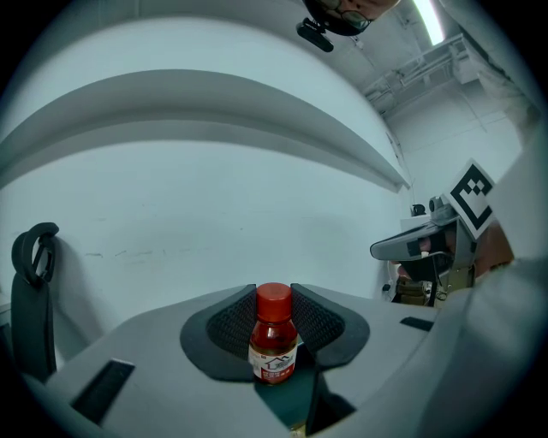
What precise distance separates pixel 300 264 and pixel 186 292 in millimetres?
380

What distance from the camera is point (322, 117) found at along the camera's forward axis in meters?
0.47

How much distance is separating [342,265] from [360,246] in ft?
0.75

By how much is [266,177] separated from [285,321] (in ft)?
1.42

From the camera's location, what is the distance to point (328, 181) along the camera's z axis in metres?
0.62

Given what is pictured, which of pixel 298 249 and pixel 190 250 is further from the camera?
pixel 298 249

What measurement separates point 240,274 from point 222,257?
0.238ft

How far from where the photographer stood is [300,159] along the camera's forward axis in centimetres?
54.9

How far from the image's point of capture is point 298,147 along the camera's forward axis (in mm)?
557

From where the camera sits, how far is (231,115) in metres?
0.42

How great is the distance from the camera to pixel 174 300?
26.4 centimetres

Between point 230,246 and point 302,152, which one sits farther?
point 302,152

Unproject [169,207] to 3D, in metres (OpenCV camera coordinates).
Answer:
(-0.285, -0.035, 0.297)

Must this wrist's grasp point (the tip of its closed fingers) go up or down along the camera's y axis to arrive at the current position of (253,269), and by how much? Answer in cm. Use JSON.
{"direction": "down", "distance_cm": 10.0}

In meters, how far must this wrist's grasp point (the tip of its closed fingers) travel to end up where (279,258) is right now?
0.33

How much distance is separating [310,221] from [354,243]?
1.164 ft

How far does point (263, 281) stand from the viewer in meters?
0.39

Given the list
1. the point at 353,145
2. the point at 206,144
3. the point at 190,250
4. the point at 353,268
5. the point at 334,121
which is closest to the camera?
the point at 190,250

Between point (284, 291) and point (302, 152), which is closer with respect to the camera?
point (284, 291)

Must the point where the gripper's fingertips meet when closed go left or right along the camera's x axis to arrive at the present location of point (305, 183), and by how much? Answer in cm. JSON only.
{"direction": "right", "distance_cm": 12.6}

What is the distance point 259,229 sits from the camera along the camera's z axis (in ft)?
1.35

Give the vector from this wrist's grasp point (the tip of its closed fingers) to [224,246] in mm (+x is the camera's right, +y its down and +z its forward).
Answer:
(-150, 23, 243)

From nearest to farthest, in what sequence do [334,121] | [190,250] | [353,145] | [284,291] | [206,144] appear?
1. [284,291]
2. [190,250]
3. [206,144]
4. [334,121]
5. [353,145]

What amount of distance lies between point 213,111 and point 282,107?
0.27 m

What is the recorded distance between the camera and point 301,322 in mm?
81

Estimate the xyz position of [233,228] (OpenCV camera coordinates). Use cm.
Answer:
(-12.1, 2.5, 37.3)

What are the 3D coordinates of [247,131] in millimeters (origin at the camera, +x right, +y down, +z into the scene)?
(-107, -349, 443)
